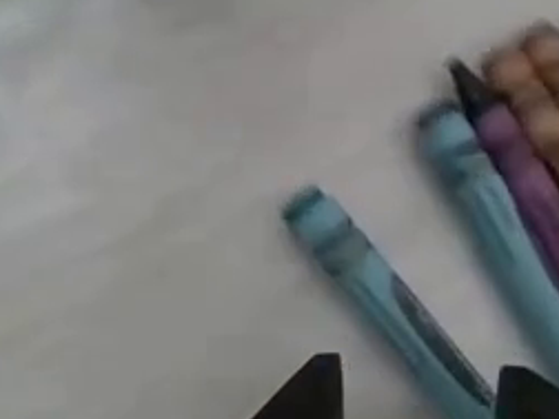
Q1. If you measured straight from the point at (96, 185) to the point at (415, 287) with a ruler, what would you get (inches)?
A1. 2 in

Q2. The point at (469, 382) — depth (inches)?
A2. 5 in

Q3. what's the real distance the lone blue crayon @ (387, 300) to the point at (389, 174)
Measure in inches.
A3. 1 in

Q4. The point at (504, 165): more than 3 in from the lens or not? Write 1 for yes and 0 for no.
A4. 1

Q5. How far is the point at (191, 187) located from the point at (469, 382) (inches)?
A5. 2 in

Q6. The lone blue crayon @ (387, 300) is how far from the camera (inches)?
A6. 5 in

